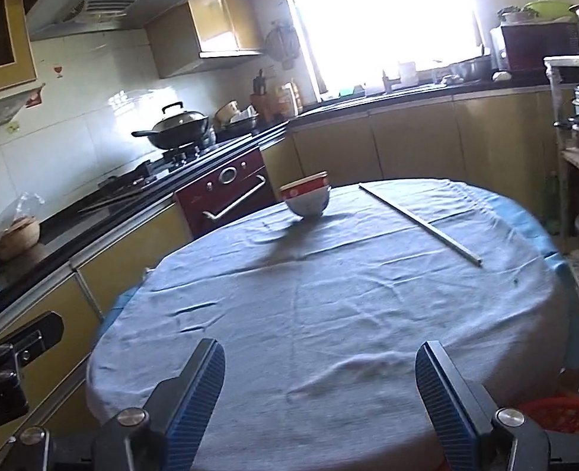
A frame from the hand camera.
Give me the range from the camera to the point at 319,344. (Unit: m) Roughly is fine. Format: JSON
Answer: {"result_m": 0.44}
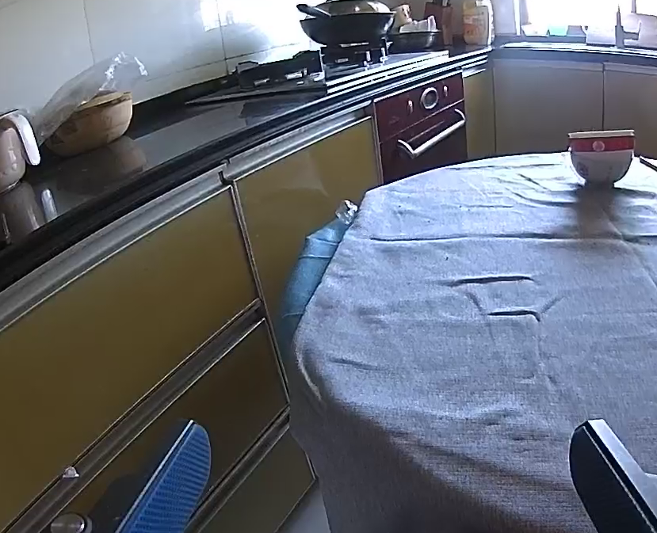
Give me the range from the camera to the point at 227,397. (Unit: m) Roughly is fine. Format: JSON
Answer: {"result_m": 0.71}
